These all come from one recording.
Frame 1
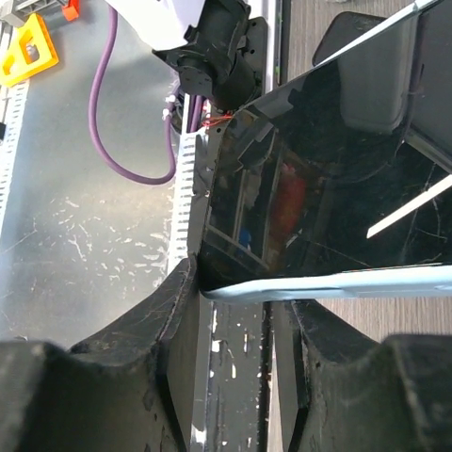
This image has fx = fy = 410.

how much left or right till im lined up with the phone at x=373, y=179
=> right 3 centimetres
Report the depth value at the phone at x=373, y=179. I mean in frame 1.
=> 10 centimetres
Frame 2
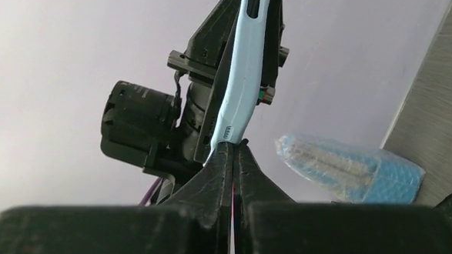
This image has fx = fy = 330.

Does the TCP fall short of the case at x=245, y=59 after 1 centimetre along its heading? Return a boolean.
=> true
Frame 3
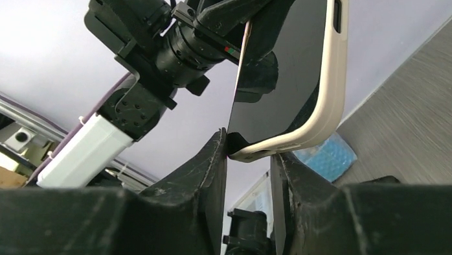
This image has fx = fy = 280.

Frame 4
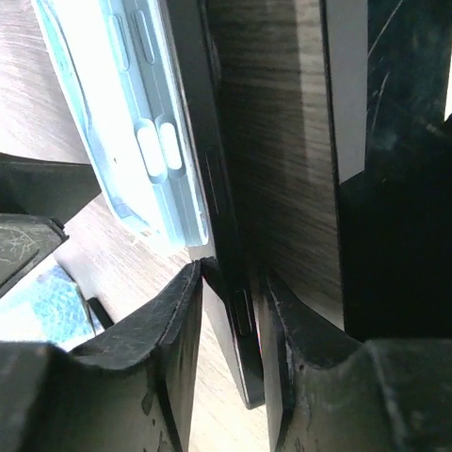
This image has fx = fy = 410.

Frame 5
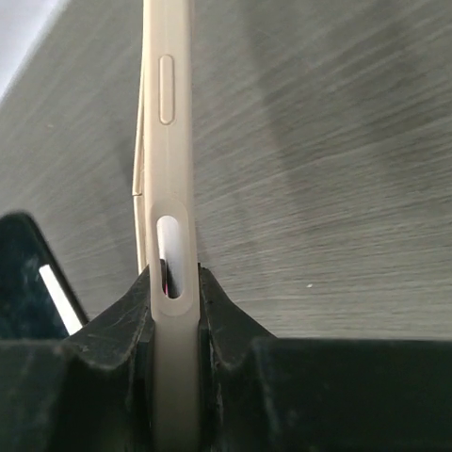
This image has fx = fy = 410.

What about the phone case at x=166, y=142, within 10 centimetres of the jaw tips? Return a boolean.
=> true
